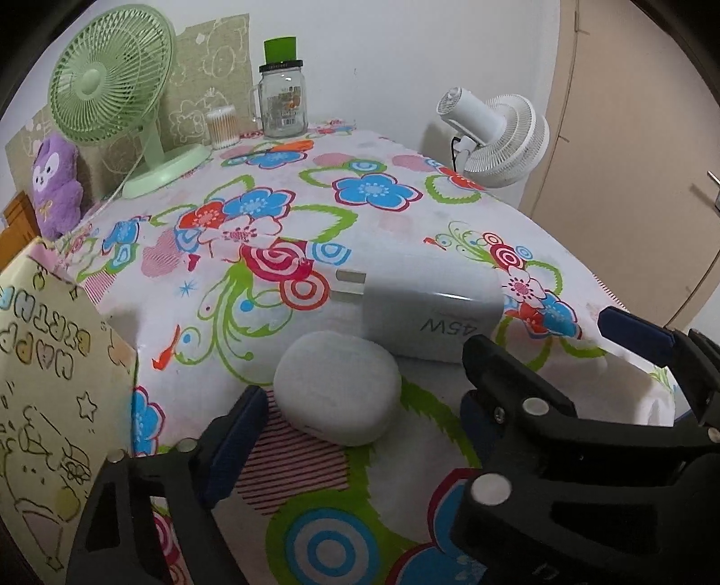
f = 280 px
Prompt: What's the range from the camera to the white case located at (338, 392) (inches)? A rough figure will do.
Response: 4

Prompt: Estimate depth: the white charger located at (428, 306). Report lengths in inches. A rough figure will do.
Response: 4

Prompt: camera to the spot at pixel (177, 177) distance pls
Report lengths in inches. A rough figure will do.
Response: 12

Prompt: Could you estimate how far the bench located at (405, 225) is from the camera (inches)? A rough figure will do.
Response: 8

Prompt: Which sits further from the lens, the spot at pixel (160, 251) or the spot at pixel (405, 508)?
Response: spot at pixel (160, 251)

